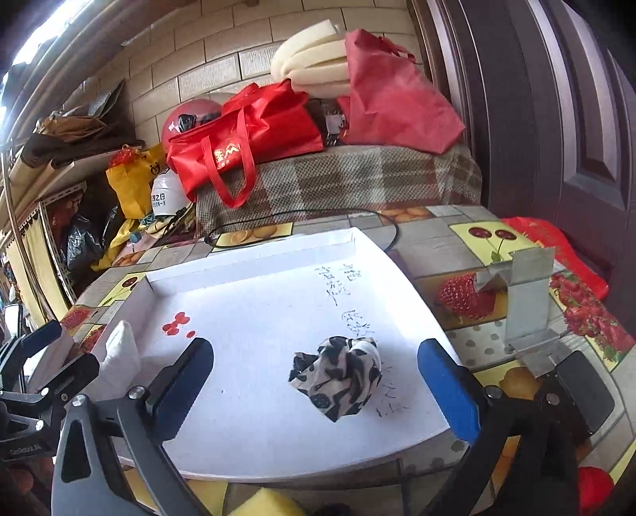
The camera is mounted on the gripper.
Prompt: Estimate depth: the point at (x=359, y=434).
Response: ~0.126 m

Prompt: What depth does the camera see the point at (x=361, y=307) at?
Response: ~0.229 m

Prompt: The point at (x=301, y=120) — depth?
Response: ~0.498 m

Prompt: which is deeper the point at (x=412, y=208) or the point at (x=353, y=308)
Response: the point at (x=412, y=208)

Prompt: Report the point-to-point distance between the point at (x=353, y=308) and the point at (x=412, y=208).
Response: ~0.295 m

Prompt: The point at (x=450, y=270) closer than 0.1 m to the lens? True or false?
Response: false

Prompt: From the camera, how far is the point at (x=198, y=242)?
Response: ~0.473 m

